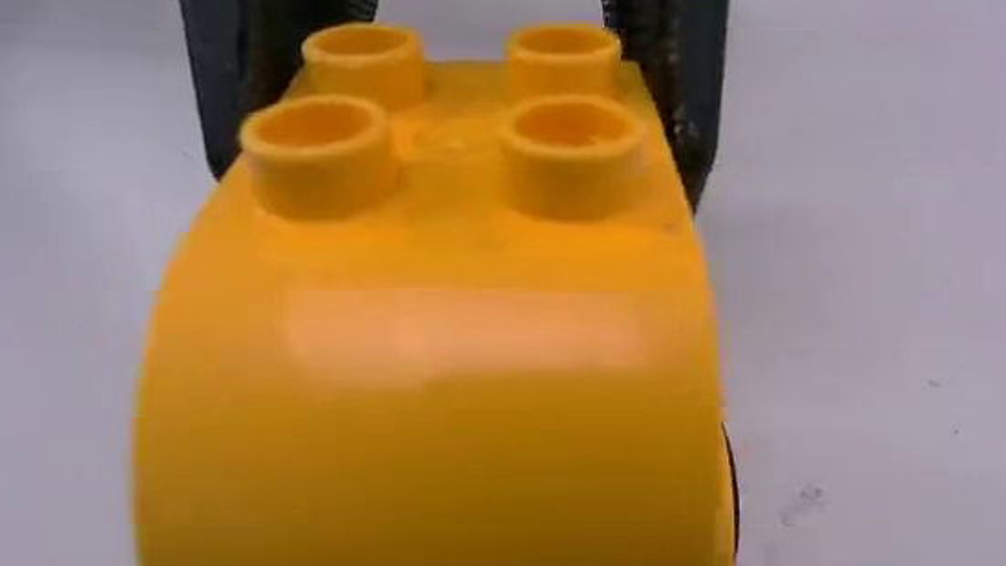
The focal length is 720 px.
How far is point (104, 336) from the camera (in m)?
0.152
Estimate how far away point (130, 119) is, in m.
0.223
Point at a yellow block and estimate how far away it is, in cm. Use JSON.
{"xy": [428, 429], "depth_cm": 4.0}
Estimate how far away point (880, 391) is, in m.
0.134
